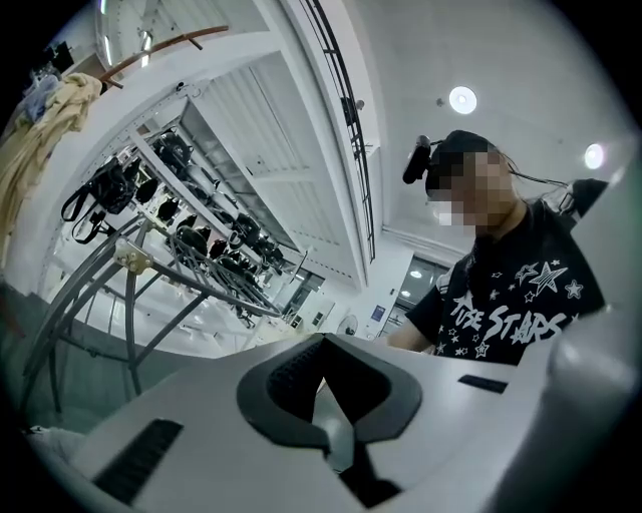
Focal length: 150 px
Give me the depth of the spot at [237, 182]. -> Looks like 130.4 cm.
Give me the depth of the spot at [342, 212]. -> Looks like 217.2 cm.
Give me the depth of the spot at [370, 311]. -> Looks like 457.2 cm.
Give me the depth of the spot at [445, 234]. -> Looks like 410.6 cm.
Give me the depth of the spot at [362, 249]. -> Looks like 330.2 cm.
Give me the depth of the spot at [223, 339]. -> Looks like 188.7 cm.
